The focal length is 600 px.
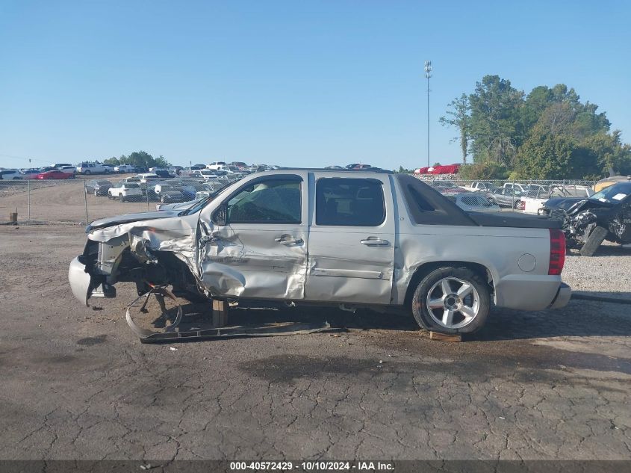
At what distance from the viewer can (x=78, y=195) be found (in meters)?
40.3

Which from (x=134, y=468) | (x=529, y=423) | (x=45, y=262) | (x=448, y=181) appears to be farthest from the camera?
(x=448, y=181)

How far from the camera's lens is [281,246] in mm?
6375

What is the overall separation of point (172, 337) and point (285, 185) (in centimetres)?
203

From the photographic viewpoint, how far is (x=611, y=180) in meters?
26.2

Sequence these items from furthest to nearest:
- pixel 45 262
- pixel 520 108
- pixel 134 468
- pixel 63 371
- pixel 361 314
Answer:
pixel 520 108, pixel 45 262, pixel 361 314, pixel 63 371, pixel 134 468

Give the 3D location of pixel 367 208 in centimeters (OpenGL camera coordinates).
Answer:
(56, 31, -650)

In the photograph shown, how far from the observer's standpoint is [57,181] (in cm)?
4681

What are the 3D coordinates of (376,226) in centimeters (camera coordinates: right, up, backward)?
(65, 10, -637)

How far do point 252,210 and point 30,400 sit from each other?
2863mm

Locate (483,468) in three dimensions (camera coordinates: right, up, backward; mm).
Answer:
(1067, -1470, -3795)

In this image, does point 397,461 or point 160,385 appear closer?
point 397,461

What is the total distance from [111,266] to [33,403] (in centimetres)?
212

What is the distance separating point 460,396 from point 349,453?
4.57 ft

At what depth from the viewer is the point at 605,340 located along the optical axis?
21.7 feet

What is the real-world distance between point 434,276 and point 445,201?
857 millimetres

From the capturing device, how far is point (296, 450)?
3.98 m

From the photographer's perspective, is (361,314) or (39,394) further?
(361,314)

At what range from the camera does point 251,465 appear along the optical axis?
3.81 metres

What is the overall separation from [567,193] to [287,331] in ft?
78.7

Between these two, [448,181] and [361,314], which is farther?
[448,181]

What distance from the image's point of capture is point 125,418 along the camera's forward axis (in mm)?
4461

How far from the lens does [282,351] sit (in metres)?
6.05
